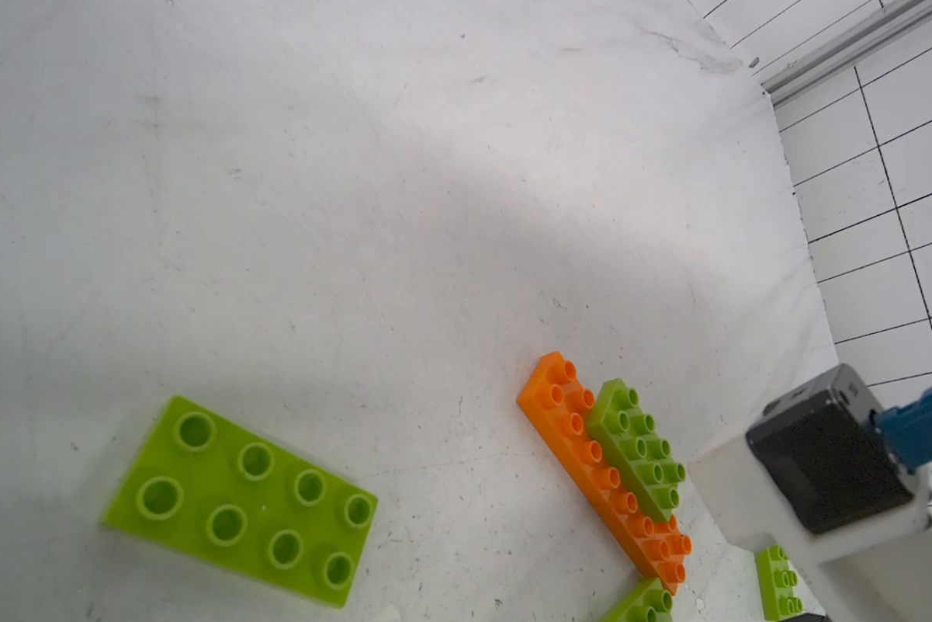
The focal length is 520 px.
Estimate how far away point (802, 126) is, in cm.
71.7
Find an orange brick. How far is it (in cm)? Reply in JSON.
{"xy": [554, 401], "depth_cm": 22.5}
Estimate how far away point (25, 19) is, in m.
0.133
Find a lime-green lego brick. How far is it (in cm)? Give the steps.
Pixel: (218, 495)
Opposite edges: (137, 458), (365, 542)
Span in the image = √((365 − 137)² + (542 − 458)²) = 243 px
Actual span ≈ 6.3 cm
Distance from the camera = focal length × actual span ÷ span in the image = 520 × 6.3 ÷ 243 = 13.5 cm
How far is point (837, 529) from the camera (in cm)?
13.2
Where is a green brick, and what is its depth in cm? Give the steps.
Pixel: (621, 427)
Opposite edges: (599, 392), (674, 509)
Span in the image = √((674 − 599)² + (509 − 392)²) = 139 px
Actual span ≈ 6.5 cm
Distance from the camera = focal length × actual span ÷ span in the image = 520 × 6.5 ÷ 139 = 24.3 cm
